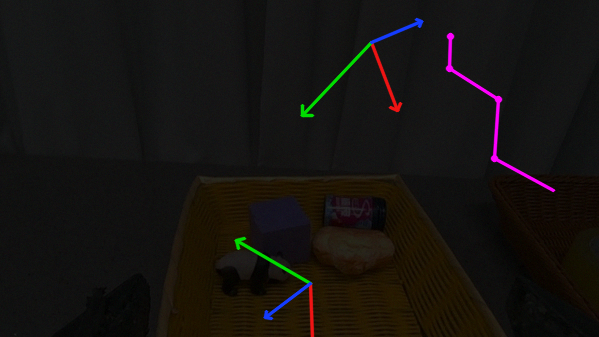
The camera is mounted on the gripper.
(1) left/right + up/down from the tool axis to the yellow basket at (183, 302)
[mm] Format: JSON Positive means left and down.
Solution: {"left_mm": 102, "down_mm": 201}
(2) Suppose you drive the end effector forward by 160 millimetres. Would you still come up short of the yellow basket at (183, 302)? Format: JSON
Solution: {"value": true}
